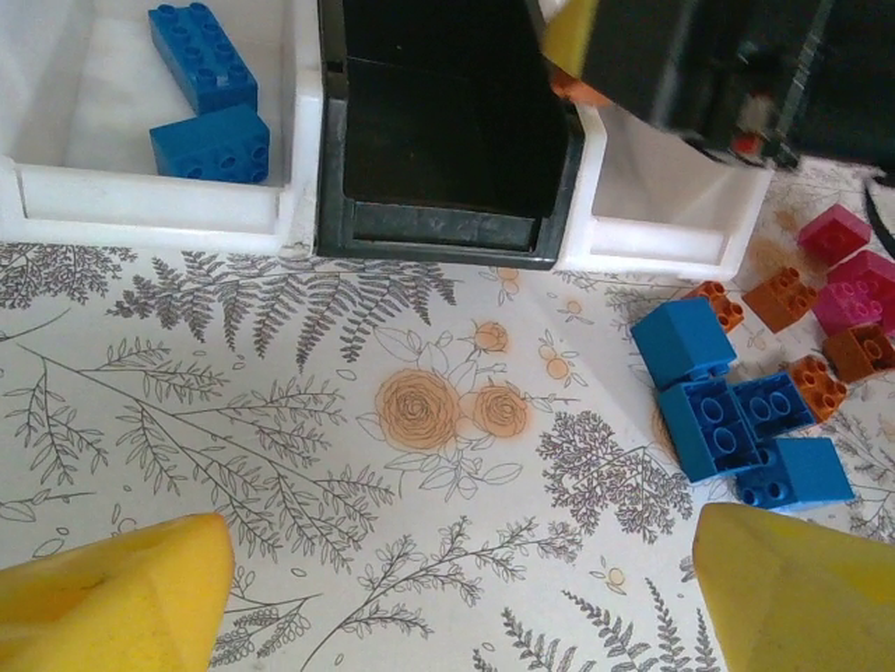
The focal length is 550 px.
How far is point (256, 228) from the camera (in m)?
0.227
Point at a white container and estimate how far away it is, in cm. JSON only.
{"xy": [88, 84], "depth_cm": 27.2}
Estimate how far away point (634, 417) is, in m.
0.287
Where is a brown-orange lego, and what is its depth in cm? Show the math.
Pixel: (781, 300)
Edges: (759, 318), (801, 280)
Size in pixels = √((801 − 759)² + (318 − 280)²) = 57 px
Real size ≈ 3.7 cm
Depth = focal length × real size / size in pixels = 550 × 3.7 / 57 = 35.7 cm
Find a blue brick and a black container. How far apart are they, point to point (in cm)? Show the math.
Blue brick: pixel (206, 66), depth ≈ 27.5 cm
Black container: pixel (452, 157), depth ≈ 32.7 cm
Difference across the image ≈ 12.9 cm
Depth difference = 32.7 − 27.5 = 5.2 cm
Straight-line distance = √(difference across the image² + depth difference²) = √(12.9² + 5.2²) = 13.9 cm
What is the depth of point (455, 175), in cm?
32.0
